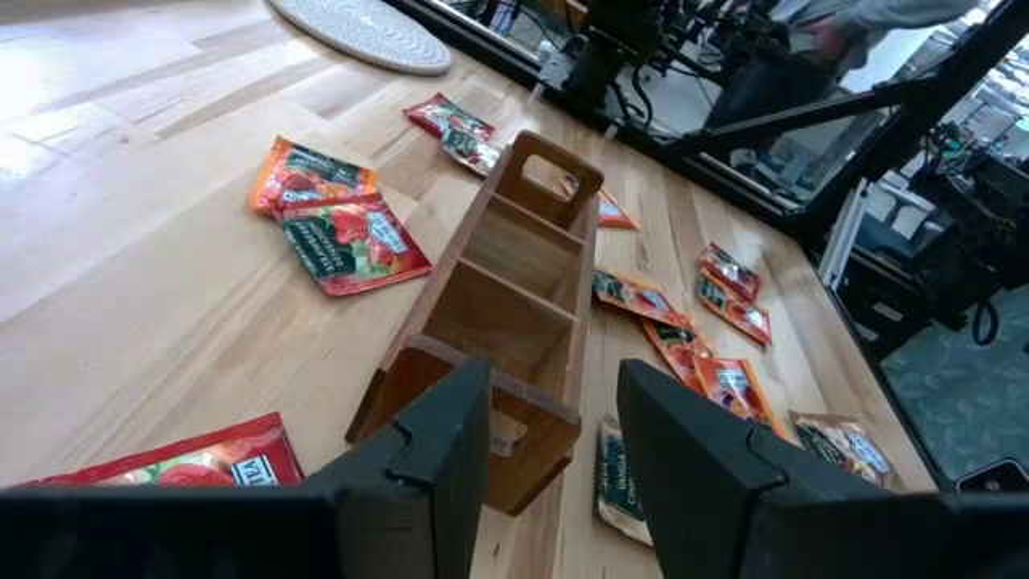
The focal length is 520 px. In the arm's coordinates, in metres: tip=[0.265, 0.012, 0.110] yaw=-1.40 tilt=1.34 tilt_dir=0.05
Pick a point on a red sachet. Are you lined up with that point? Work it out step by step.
Red sachet: at (237, 457)
Going straight down, the gripper lands: below the image
Offset right in the image ≈ -0.068 m
Offset up in the image ≈ 0.038 m
Image right, in the arm's axes = (cos(yaw), sin(yaw)) = (cos(-1.40), sin(-1.40)) = (0.170, -0.985)
Image up, in the arm's axes = (-sin(yaw), cos(yaw)) = (0.985, 0.170)
Move = offset right · image right + offset up · image up = -0.068 · (0.170, -0.985) + 0.038 · (0.985, 0.170) = (0.026, 0.073) m
Target = tip + move = (0.265, 0.012) + (0.026, 0.073) = (0.291, 0.085) m
Length of the move = √(0.026² + 0.073²) = 0.077 m
Lined up (within 0.02 m)? 0.077 ≥ 0.02, so no
